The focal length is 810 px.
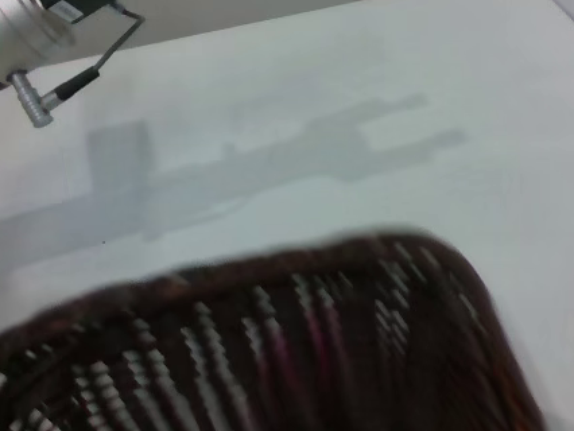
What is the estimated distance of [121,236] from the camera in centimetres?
54.6

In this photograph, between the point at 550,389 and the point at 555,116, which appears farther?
the point at 555,116

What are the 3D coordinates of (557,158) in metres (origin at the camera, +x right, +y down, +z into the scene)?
(0.172, -0.036, 0.511)

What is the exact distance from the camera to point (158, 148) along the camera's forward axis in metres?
0.626

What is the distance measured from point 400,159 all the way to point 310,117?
0.098 metres

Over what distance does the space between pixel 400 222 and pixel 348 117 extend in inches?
5.41

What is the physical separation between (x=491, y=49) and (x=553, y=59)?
0.176 ft

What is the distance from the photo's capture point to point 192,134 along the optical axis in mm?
634

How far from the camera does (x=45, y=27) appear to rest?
452mm

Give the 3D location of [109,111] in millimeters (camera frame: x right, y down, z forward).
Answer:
(-149, -88, 695)

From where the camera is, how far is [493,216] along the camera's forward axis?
480 millimetres

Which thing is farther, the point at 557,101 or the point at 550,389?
the point at 557,101

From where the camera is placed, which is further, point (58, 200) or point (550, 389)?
point (58, 200)

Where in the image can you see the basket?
(255, 399)

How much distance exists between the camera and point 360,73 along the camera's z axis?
2.154ft

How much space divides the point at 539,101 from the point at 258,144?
0.204m

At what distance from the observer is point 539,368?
1.269 feet

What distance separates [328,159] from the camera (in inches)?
22.26
